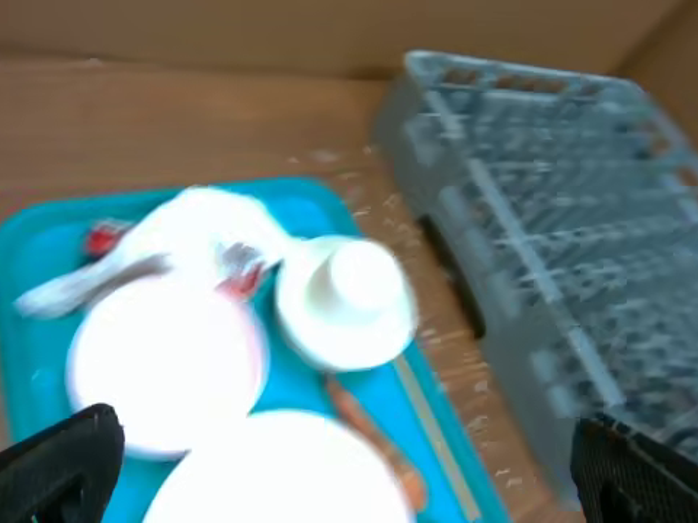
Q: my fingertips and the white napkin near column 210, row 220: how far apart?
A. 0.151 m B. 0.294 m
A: B
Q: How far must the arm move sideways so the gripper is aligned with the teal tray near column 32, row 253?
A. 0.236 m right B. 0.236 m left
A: B
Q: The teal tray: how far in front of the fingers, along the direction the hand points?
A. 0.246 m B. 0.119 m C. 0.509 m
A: A
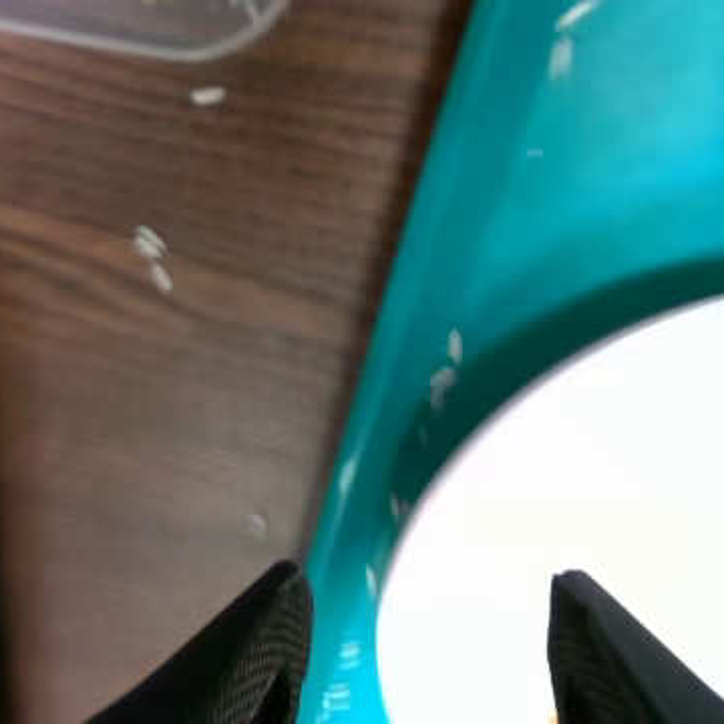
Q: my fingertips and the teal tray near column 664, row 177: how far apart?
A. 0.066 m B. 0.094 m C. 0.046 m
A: B
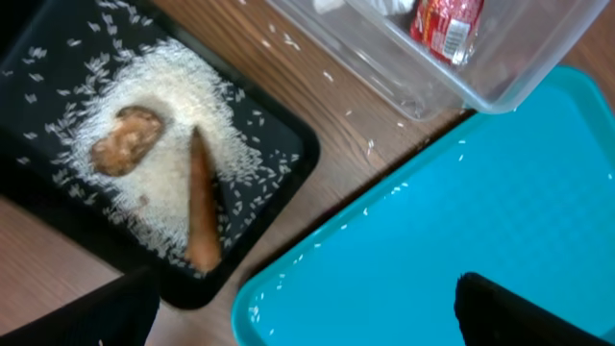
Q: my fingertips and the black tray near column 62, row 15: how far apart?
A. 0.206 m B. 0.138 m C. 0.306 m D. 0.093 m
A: C
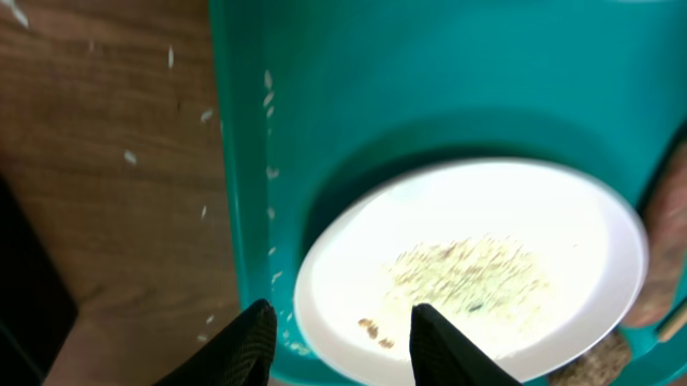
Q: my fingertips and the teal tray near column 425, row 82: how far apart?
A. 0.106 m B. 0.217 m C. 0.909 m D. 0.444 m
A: A
